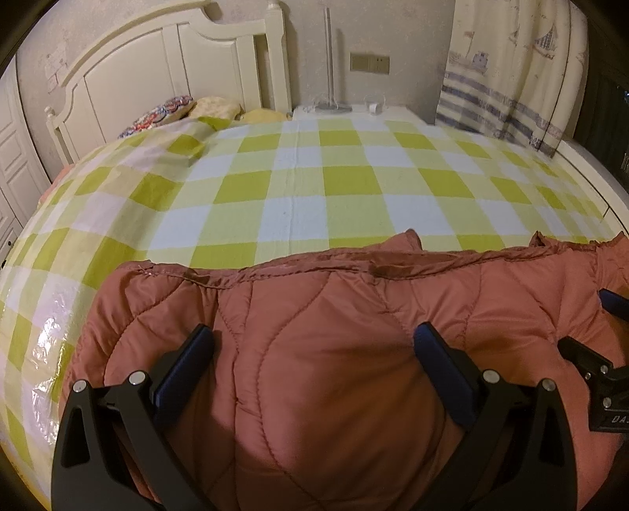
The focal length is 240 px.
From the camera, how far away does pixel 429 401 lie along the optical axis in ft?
0.262

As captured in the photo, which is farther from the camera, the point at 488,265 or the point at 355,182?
the point at 355,182

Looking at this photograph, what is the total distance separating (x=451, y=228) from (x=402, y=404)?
0.570 feet

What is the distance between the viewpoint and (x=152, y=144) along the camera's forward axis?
0.275 meters

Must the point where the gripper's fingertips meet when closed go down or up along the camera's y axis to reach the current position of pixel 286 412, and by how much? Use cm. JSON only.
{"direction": "down", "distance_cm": 2.1}

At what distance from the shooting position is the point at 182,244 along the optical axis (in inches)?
7.86

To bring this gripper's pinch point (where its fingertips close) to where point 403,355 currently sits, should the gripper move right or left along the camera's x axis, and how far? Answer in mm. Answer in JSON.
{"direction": "right", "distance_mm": 41}

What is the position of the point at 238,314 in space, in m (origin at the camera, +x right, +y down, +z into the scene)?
(-0.037, 0.028, 0.115)

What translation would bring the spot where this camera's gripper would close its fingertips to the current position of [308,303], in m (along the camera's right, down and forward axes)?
(-0.002, -0.014, -0.019)

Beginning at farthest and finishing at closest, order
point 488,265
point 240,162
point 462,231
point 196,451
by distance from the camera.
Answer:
point 240,162
point 462,231
point 488,265
point 196,451

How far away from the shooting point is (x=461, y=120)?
0.666 metres

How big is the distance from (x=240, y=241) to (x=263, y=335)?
11.5cm

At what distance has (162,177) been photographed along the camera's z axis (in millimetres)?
257

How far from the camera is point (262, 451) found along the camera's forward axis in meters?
0.069

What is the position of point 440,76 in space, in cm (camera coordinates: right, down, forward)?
(61.0, -87.6, 78.6)

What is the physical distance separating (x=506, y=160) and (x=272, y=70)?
92.6 centimetres

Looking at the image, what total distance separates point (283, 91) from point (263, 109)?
4.64 inches

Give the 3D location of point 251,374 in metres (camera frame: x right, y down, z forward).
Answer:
(-0.025, 0.048, 0.090)

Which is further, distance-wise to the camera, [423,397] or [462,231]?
[462,231]

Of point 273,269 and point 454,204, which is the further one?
point 454,204

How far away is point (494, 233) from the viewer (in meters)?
0.194

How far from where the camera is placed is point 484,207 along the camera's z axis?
0.717ft

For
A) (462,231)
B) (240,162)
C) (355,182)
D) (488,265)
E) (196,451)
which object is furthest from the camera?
(240,162)

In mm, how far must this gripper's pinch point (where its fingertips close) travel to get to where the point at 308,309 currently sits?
25

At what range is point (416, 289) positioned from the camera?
0.121 metres

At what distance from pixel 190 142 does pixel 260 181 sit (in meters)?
0.178

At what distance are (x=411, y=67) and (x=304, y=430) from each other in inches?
49.66
